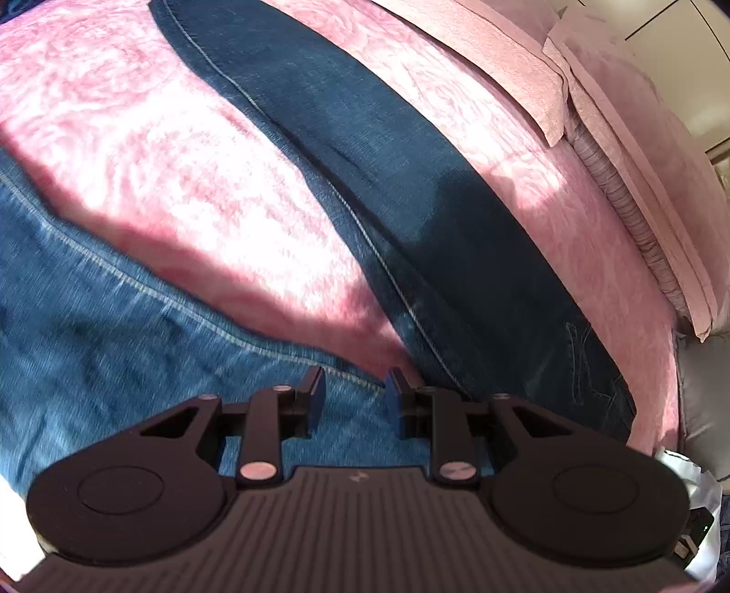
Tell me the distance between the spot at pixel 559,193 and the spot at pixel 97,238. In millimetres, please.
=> 536 millimetres
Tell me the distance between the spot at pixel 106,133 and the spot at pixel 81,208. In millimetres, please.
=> 66 millimetres
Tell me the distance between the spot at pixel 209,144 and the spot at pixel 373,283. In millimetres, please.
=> 162 millimetres
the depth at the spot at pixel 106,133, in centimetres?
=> 18.0 centimetres
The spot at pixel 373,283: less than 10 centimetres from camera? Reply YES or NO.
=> NO
